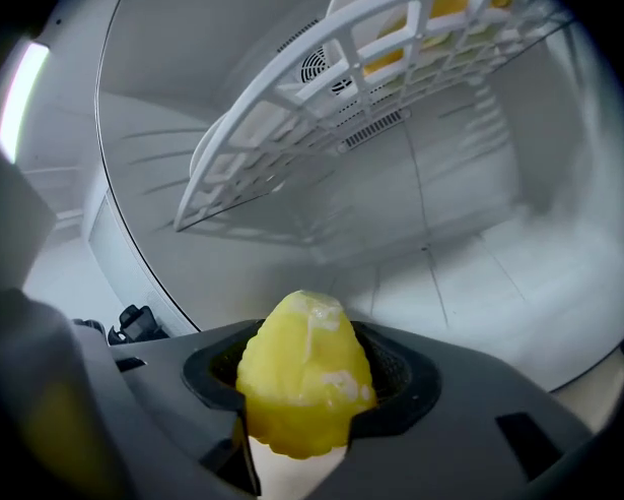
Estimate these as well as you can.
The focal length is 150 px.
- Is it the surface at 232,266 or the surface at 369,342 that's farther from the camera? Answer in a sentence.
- Of the surface at 232,266 and the surface at 369,342, the one with the larger depth is the surface at 232,266.
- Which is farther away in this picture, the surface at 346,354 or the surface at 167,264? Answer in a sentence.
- Of the surface at 346,354 and the surface at 167,264, the one farther from the camera is the surface at 167,264.
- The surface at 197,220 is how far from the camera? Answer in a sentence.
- From the look of it, the surface at 197,220 is 0.129 m from the camera.
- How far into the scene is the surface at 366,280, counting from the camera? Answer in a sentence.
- Measured from the camera, the surface at 366,280 is 0.163 m away.
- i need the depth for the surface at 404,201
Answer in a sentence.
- The surface at 404,201 appears at a camera distance of 0.170 m.
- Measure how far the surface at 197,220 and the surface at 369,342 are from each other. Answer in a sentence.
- The surface at 197,220 and the surface at 369,342 are 0.173 m apart.
